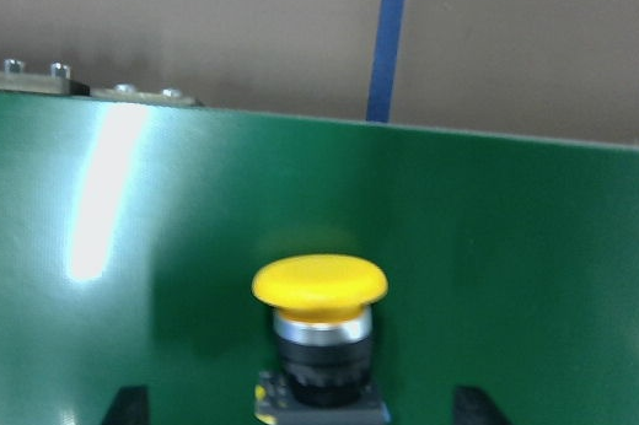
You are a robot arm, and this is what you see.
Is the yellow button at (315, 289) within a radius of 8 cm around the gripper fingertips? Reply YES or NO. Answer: YES
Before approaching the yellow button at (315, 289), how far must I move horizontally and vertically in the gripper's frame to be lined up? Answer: 0.3 cm right and 2.9 cm up
